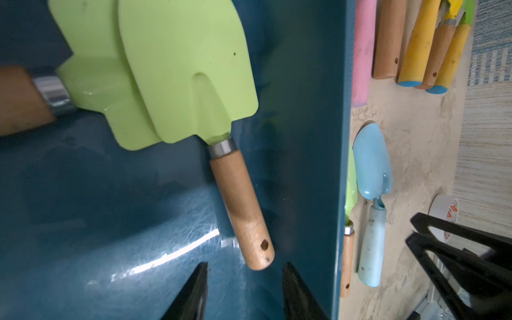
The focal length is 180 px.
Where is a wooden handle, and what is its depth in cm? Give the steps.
Location: (241, 208)
Edges: (220, 142), (264, 268)
Span in pixels = √((264 − 220)² + (268 − 142)²) = 133 px
Physical span ≈ 8.9 cm
Depth = focal length × physical span ÷ span in pixels = 180 × 8.9 ÷ 133 = 12.0 cm
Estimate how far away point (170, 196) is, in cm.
11.8
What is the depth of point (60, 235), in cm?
9.4
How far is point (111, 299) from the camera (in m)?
0.11
